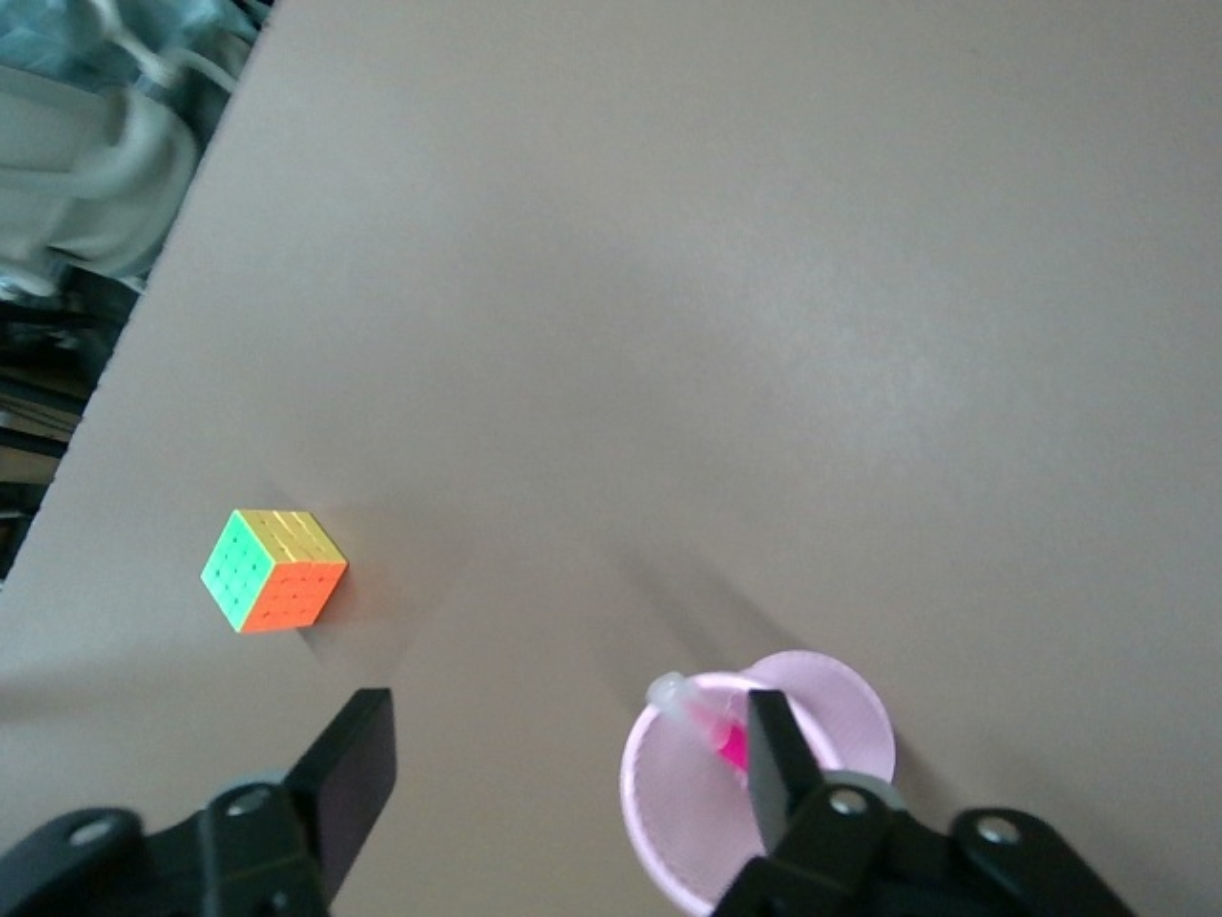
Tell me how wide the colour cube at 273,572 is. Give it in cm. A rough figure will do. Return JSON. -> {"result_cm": 8}
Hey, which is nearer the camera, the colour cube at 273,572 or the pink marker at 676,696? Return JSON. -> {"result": "pink marker"}
